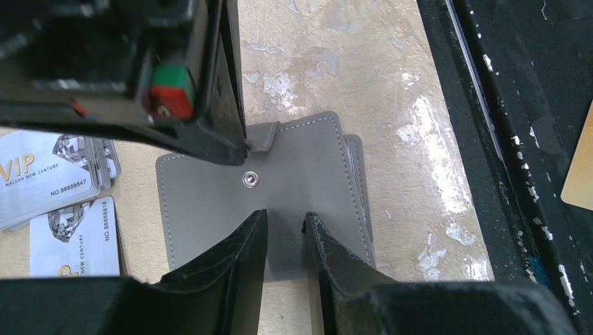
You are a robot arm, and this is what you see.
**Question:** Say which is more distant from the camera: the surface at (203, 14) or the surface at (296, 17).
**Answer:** the surface at (296, 17)

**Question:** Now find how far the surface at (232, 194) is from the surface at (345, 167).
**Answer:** ~6.1cm

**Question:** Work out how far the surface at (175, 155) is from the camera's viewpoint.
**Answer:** ~16.6cm

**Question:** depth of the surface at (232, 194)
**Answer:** ~16.0cm

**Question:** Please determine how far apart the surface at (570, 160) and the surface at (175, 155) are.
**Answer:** ~20.0cm

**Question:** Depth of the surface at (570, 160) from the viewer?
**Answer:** ~14.2cm

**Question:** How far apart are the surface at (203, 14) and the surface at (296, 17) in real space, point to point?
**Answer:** ~14.3cm

